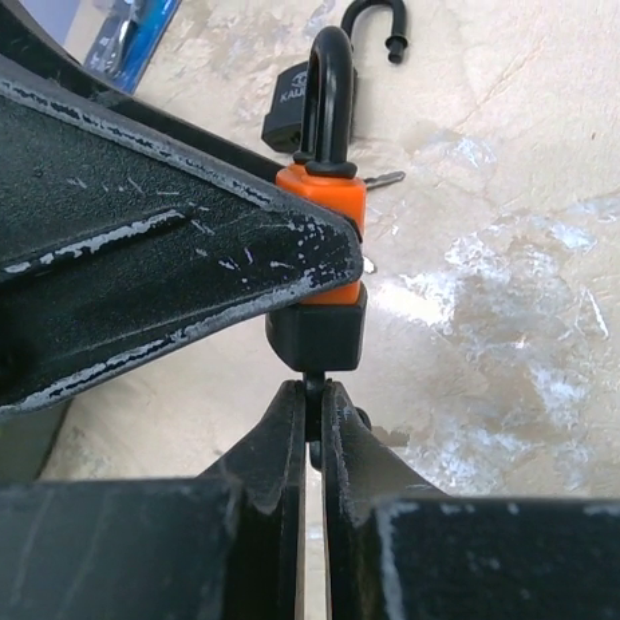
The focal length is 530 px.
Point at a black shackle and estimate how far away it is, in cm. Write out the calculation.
Pixel: (326, 127)
Opposite edges: (324, 28), (324, 176)
Size in the image = 176 − 28 = 148 px
Actual size ≈ 2.9 cm
Distance from the camera = focal length × actual size ÷ size in the image = 530 × 2.9 ÷ 148 = 10.4 cm
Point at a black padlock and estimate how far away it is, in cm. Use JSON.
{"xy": [280, 127], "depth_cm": 31.9}
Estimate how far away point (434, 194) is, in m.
0.29
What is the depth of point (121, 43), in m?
0.47
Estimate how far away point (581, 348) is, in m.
0.23
